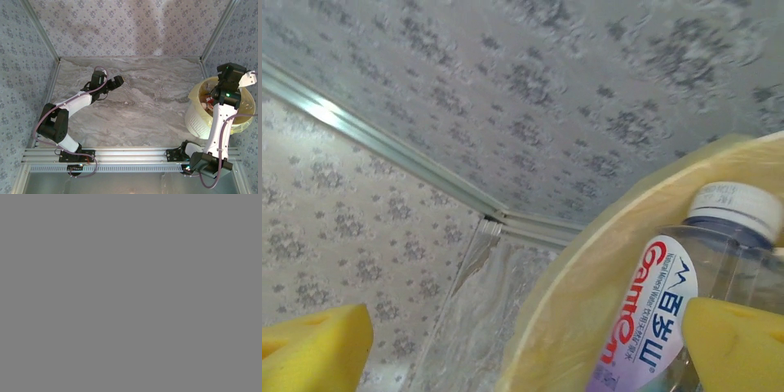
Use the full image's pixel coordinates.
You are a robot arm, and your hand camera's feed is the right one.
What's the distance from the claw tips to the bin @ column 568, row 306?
6.2 cm.

